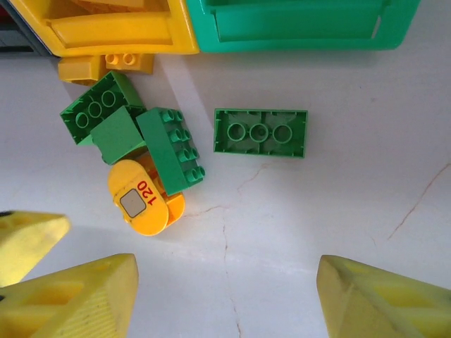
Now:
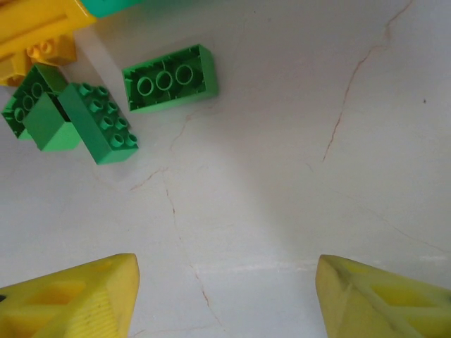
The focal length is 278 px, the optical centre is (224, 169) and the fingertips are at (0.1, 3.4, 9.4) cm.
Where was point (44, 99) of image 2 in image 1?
[122, 114]
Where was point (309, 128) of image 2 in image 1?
[382, 208]
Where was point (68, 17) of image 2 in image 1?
[173, 43]
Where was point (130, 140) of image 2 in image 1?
[200, 174]
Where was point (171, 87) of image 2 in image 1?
[265, 141]
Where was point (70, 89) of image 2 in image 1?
[153, 112]
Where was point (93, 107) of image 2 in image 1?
[174, 137]
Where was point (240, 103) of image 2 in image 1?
[323, 169]
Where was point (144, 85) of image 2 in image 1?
[234, 130]
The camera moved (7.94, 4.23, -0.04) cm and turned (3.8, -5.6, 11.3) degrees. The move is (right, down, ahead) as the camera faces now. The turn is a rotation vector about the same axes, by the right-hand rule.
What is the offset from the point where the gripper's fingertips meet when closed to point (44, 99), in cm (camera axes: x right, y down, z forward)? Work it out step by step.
In image 1: (122, 114)
Lens distortion: small
Corrected for the turn = (122, 114) rotated by (-3.8, 5.6, -11.3) degrees = (146, 152)
Parallax in x = 146 − 44 = 102 px
Pixels from centre = 146 − 224 = -78 px
Depth = (focal length × move right − pixels from centre × move ahead) / parallax = (278 × 7.94 − (-78) × (-0.04)) / 102 = (2207.32 − 3.12) / 102 = 2204.2 / 102 = 21.6 cm
Right of the camera ≈ -14.1 cm
Down from the camera ≈ -5.5 cm
Offset = (right, down, depth) − fingertips = (-14.1, -5.5, 21.6) − (0.1, 3.4, 9.4) = (-14.2, -8.9, 12.2) cm
Is that point where the fingertips would close? no
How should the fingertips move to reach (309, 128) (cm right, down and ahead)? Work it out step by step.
In image 1: (382, 208)
Lens distortion: small
Corrected for the turn = (382, 208) rotated by (-3.8, 5.6, -11.3) degrees = (429, 193)
Parallax in x = 429 − 309 = 120 px
Pixels from centre = 429 − 224 = 205 px
Depth = (focal length × move right − pixels from centre × move ahead) / parallax = (278 × 7.94 − 205 × (-0.04)) / 120 = (2207.32 − (-8.2)) / 120 = 2215.52 / 120 = 18.5 cm
Right of the camera = (x − centre x) × depth / focal length = (309 − 224) × 18.5 / 278 = 5.7 cm
Down from the camera = (y − centre y) × depth / focal length = (128 − 169) × 18.5 / 278 = -2.7 cm
Offset = (right, down, depth) − fingertips = (5.7, -2.7, 18.5) − (0.1, 3.4, 9.4) = (5.6, -6.1, 9.1) cm
Is that point where the fingertips would close? no
